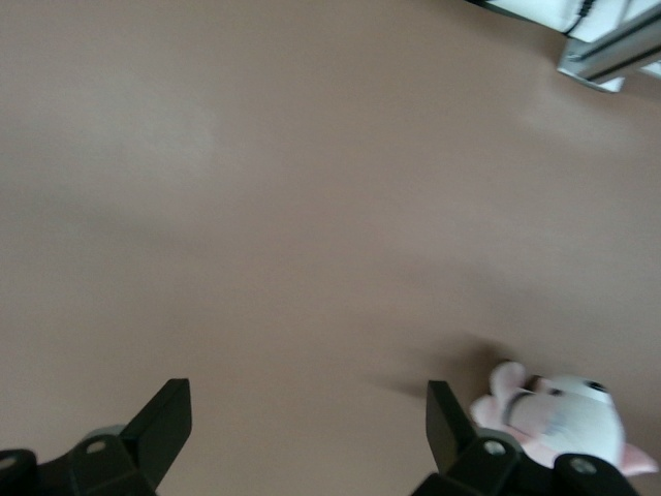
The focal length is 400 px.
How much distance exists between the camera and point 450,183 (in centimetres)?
50.8

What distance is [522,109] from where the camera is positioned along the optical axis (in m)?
0.499

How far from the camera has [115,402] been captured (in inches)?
20.93

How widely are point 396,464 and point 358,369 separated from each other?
0.491 ft

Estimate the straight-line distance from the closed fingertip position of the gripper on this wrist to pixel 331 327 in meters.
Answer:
0.364

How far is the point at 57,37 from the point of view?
47.2 cm

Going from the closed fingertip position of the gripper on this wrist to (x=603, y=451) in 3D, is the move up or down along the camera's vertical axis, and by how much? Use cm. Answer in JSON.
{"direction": "down", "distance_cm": 12.8}

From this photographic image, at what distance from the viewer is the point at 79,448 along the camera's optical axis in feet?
0.343

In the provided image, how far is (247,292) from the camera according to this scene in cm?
51.8

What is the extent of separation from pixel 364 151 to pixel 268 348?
0.284 m

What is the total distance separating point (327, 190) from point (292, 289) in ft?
0.443

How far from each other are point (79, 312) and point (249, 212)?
0.259m

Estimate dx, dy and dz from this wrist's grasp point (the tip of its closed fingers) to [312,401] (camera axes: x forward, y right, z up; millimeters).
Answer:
(375, -18, -139)

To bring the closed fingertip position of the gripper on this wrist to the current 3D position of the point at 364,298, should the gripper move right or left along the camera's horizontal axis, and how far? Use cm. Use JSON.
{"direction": "right", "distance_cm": 5.0}

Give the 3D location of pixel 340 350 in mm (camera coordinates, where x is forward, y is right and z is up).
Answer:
(531, 9, -130)

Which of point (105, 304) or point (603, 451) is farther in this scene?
point (105, 304)

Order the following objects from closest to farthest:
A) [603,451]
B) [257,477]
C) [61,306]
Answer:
1. [603,451]
2. [61,306]
3. [257,477]

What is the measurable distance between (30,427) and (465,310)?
0.601 metres

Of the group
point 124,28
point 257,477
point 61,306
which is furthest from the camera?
point 257,477

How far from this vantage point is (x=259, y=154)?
49.6cm

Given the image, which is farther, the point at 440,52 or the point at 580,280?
the point at 580,280

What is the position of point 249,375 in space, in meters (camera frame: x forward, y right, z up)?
(0.532, -0.112, -0.164)

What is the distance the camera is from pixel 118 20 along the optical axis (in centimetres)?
47.2

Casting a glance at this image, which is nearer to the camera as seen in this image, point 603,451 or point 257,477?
point 603,451

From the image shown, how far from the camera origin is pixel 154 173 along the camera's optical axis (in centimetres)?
49.5

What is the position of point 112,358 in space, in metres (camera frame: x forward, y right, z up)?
(0.524, -0.292, -0.139)

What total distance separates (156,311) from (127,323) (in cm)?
4.2
